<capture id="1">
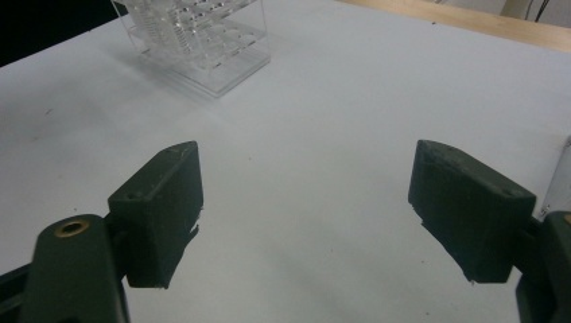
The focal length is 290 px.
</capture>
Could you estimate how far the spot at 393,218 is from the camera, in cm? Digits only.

19.2

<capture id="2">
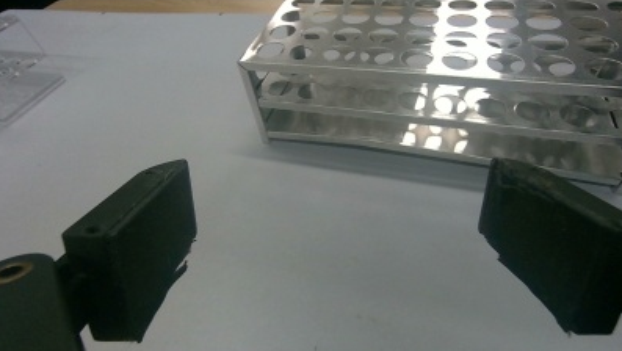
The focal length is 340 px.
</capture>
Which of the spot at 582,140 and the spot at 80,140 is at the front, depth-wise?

spot at 582,140

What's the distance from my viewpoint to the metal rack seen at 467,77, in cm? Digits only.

18.3

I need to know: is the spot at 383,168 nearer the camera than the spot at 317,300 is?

no

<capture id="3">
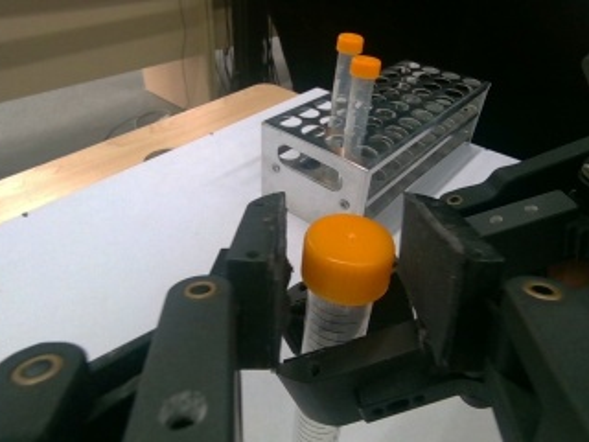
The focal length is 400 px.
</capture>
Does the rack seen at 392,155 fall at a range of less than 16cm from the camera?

no

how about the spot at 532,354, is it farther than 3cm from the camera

yes

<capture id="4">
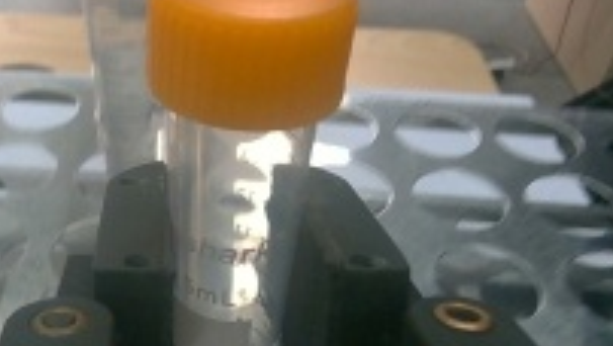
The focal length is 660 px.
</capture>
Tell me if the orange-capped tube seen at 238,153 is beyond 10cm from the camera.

no

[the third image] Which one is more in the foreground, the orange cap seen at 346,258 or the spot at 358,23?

orange cap seen at 346,258

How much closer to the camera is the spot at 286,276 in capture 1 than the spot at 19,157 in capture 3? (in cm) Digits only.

146.4

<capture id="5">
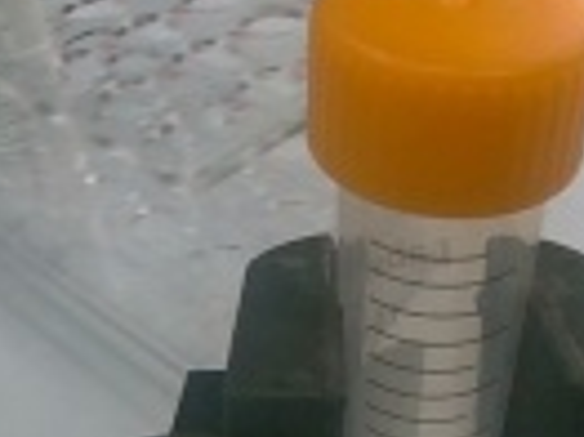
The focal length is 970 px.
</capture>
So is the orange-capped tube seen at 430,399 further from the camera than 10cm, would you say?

no

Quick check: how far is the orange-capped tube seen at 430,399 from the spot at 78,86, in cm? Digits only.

18.9

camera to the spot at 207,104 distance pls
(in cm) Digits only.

23.3

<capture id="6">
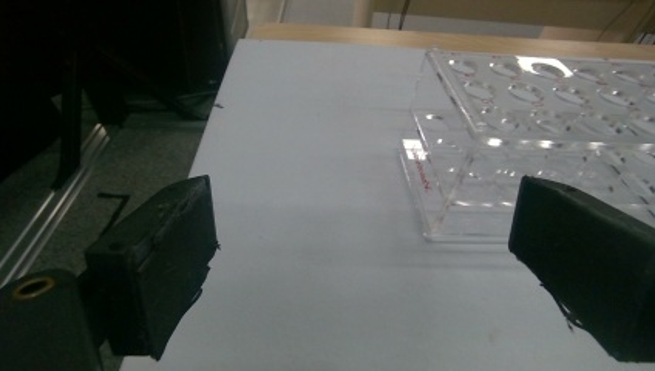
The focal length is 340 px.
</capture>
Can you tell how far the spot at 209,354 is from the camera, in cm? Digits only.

13.5

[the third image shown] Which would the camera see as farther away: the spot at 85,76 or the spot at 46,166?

spot at 85,76

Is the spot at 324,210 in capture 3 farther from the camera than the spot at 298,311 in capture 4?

yes

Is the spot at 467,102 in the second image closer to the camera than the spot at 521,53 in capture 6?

yes

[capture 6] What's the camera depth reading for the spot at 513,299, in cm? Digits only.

16.2

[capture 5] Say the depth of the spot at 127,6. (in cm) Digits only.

27.8

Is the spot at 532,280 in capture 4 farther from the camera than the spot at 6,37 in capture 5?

no

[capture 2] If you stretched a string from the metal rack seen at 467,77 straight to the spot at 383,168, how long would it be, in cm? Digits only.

8.3

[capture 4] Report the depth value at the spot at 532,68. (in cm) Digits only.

183.4

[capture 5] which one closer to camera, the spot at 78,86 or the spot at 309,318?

spot at 309,318

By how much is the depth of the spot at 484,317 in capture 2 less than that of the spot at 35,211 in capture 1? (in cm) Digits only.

5.2

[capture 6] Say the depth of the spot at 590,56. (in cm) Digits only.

42.4

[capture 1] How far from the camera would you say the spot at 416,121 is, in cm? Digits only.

24.6

